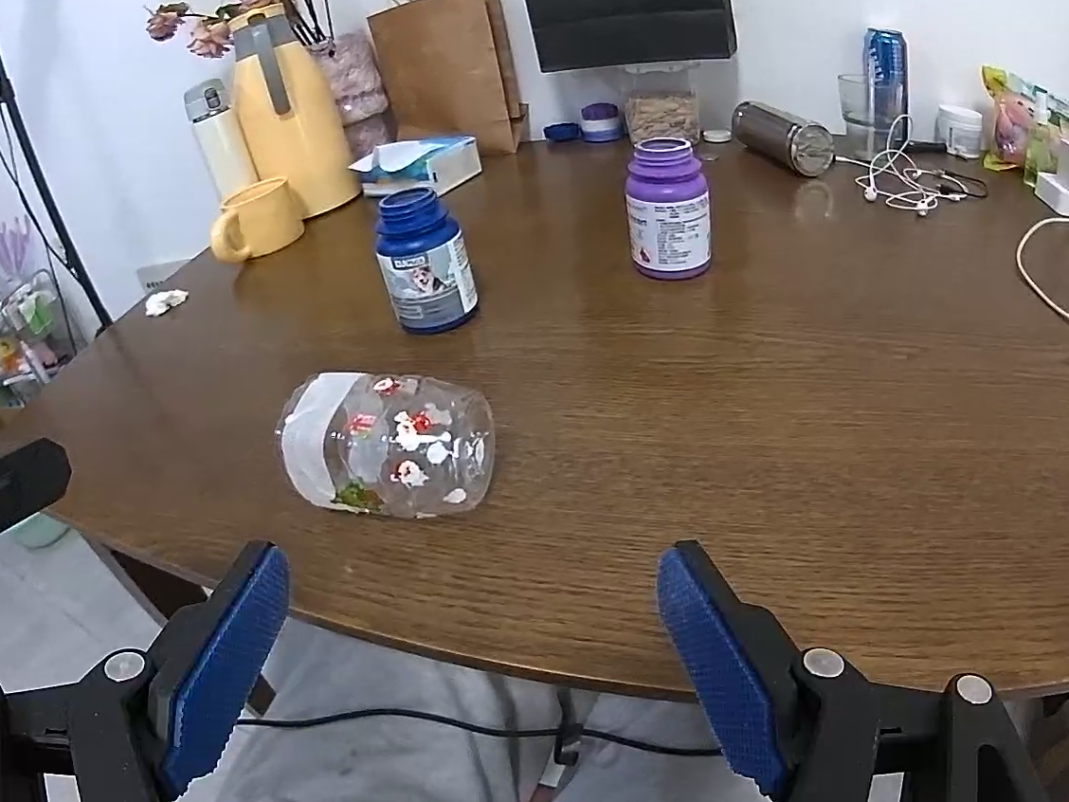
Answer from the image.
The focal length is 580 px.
Of the statements the blue jar at [422, 251] is nearer or the yellow mug is nearer, regarding closeness to the lens, which one holds? -> the blue jar is nearer
Reading the scene right to left like a line of text, which comes first, the yellow mug or the purple jar at [663, 188]? -> the purple jar
To push the yellow mug off the farther of the photo's left and right edges, which side of it do I poke, right or left? -> left
Two claims: the blue jar at [422, 251] is to the left of the purple jar at [663, 188], or the blue jar at [422, 251] is to the right of the purple jar at [663, 188], from the camera's view. Which direction appears in the true claim: left or right? -> left
If an ultrasonic sensor beside the lens pinged both, which echo would return first: the yellow mug or the blue jar at [422, 251]? -> the blue jar
